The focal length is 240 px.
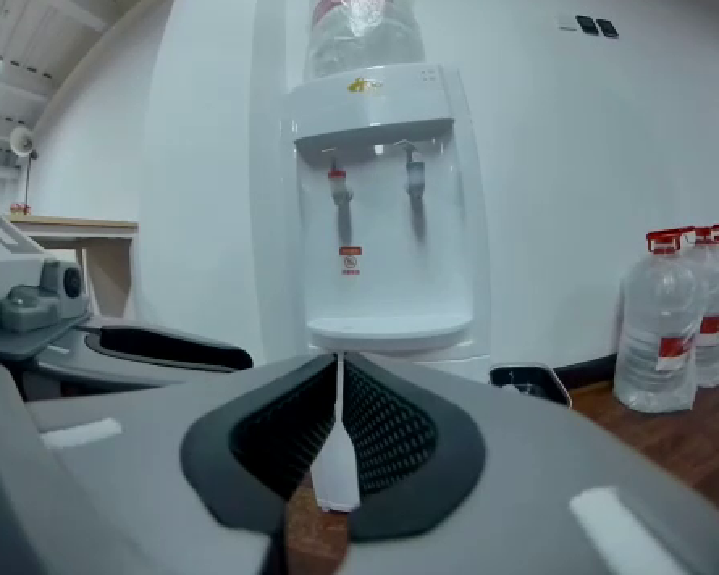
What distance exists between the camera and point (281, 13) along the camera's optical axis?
0.558m

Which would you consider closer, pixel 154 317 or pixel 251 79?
pixel 251 79

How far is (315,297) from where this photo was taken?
371 millimetres

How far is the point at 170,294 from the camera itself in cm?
64.7

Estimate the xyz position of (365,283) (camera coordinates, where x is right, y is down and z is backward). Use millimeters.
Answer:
(10, -6, -368)

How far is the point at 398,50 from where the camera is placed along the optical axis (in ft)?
0.998

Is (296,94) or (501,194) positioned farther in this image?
(501,194)

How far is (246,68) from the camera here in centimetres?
47.6

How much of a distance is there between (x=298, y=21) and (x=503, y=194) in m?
1.017

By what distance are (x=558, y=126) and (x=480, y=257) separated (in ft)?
2.234

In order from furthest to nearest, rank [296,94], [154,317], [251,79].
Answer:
[154,317]
[251,79]
[296,94]

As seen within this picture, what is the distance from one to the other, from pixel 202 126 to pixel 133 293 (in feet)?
2.913

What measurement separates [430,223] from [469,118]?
162 mm

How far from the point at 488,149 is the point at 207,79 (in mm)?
908

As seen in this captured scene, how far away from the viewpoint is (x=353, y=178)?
34.0 cm

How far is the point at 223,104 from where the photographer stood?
50.7 cm

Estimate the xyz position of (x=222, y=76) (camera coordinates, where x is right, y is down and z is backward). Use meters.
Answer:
(-0.419, -0.617, -0.492)

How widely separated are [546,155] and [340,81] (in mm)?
671

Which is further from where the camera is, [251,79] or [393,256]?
[251,79]

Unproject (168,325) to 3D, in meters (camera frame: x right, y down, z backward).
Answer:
(-0.607, 0.148, -0.670)

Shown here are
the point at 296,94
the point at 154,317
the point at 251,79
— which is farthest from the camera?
the point at 154,317

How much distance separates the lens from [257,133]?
541 millimetres

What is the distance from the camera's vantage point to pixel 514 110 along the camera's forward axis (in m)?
0.549
